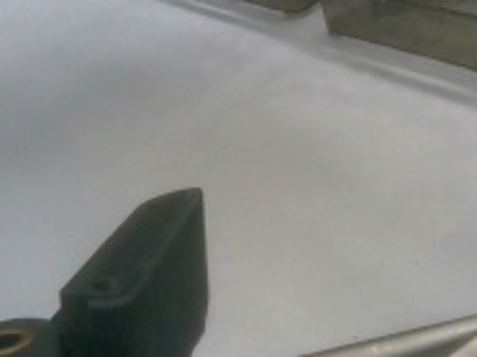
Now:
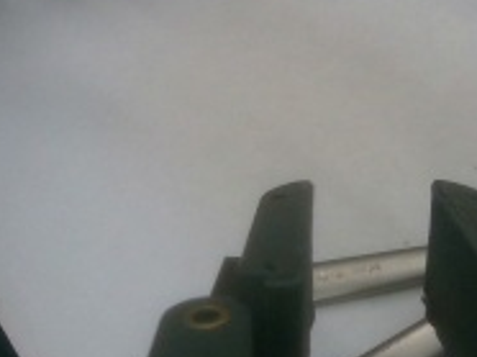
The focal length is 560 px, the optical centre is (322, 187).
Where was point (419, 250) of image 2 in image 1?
[368, 343]
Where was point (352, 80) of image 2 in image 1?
[305, 190]
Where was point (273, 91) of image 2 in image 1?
[234, 205]
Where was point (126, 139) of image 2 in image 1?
hidden
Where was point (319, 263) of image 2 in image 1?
out of view
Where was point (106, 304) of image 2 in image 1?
out of view
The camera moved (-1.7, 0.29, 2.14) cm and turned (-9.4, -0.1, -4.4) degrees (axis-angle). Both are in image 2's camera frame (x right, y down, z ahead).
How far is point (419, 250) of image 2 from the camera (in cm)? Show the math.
Same point in image 1: (368, 343)
Lens distortion: small
Corrected for the turn = (368, 343) rotated by (9.4, 0.1, 4.4) degrees = (359, 251)
Disparity in x = 359 - 419 = -60 px
Pixels from centre = 359 - 322 = 37 px
Depth = (focal length · move right - pixels from centre · move ahead) / disparity = (560 · (-1.7) - 37 · 2.14) / (-60) = (-952 - 79.18) / (-60) = -1031.18 / (-60) = 17.2 cm
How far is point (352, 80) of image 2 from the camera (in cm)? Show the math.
Same point in image 1: (305, 190)
Lens distortion: small
Corrected for the turn = (305, 190) rotated by (9.4, 0.1, 4.4) degrees = (309, 96)
Disparity in x = 309 - 352 = -43 px
Pixels from centre = 309 - 322 = -13 px
Depth = (focal length · move right - pixels from centre · move ahead) / disparity = (560 · (-1.7) - (-13) · 2.14) / (-43) = (-952 - (-27.82)) / (-43) = -924.18 / (-43) = 21.5 cm
